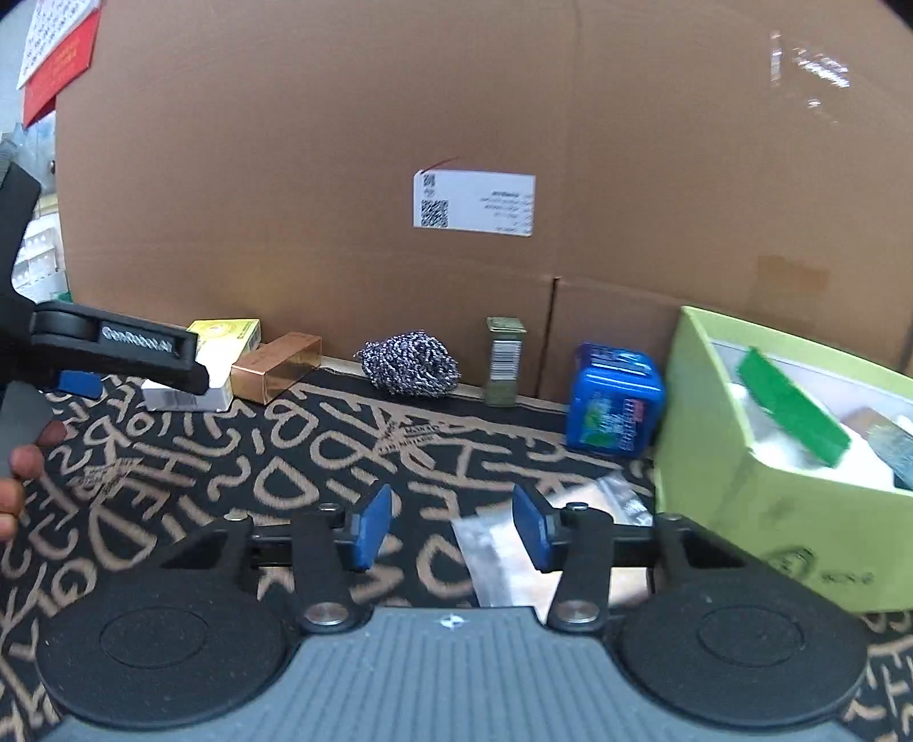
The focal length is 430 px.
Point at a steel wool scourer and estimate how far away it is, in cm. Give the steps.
Pixel: (408, 363)
Edge pixels: (367, 377), (453, 358)
Size in the image = √((453 - 367)² + (377 - 358)²) = 88 px
Physical size ≈ 6.4 cm
Distance from the camera = focal length × physical size / size in the image = 430 × 6.4 / 88 = 31.3 cm
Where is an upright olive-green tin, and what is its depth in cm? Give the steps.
Pixel: (505, 360)
Edge pixels: (503, 407), (506, 317)
Size in the image = √((506 - 503)² + (407 - 317)²) = 90 px
Physical size ≈ 6.3 cm
Distance from the camera = focal length × physical size / size in the image = 430 × 6.3 / 90 = 30.1 cm
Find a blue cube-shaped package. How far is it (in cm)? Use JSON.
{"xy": [617, 406], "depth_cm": 24.2}
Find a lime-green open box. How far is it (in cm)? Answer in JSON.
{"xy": [742, 514], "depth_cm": 12.7}
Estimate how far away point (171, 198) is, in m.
0.32
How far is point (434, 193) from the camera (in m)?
0.26
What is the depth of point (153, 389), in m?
0.24
